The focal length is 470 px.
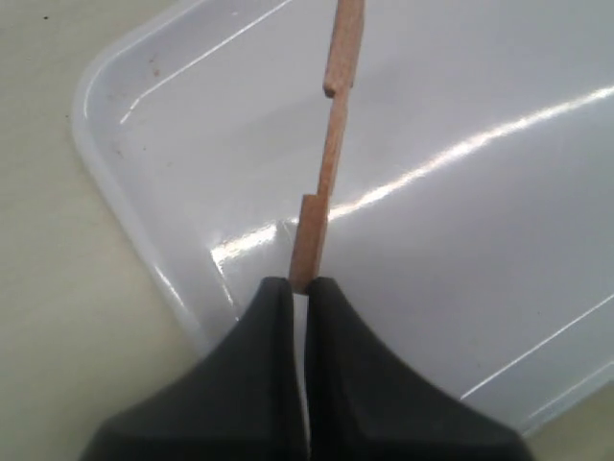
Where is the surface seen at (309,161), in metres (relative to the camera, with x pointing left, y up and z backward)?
(-0.002, 0.018, -0.178)

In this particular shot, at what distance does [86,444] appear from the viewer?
0.568ft

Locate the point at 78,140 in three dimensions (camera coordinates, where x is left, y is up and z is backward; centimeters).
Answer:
(8.7, 2.6, -18.3)

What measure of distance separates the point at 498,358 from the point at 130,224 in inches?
5.61

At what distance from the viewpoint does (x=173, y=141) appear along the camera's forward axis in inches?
7.12

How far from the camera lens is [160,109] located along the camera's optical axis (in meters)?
0.183

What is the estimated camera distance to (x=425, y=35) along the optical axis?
180 mm

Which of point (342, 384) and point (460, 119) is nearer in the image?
point (342, 384)

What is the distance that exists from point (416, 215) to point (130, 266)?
108 millimetres

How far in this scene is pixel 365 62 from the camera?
7.09 inches

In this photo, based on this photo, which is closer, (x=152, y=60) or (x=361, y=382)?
(x=361, y=382)

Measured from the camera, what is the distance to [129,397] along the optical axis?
0.174 metres

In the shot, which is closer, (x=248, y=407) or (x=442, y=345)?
(x=248, y=407)

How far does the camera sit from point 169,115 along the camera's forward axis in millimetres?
182

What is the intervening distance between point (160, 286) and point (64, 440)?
0.065 m

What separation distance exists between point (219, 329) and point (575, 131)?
14.9cm

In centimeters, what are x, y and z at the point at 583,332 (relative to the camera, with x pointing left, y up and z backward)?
(-9.9, -4.4, -16.9)

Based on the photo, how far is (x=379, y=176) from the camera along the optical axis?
0.177 m

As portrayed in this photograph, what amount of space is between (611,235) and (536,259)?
0.027 meters

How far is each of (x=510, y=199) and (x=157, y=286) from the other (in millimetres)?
134

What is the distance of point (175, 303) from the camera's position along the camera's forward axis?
0.175m
